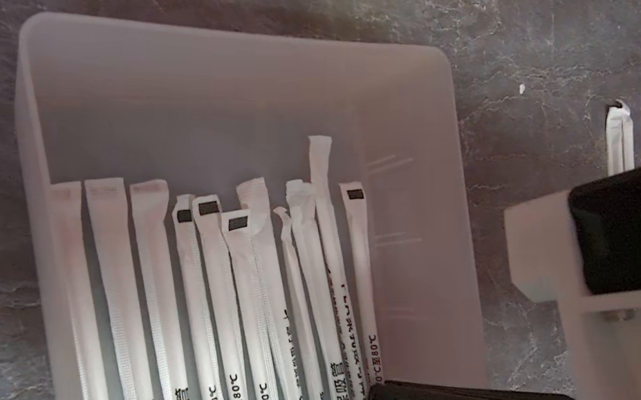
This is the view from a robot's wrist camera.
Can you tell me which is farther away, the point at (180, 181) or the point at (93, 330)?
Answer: the point at (180, 181)
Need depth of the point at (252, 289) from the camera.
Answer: 0.209 m
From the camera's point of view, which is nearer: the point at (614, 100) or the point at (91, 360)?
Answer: the point at (91, 360)
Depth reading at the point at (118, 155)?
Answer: 0.183 m
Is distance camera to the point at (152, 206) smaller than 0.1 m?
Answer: no
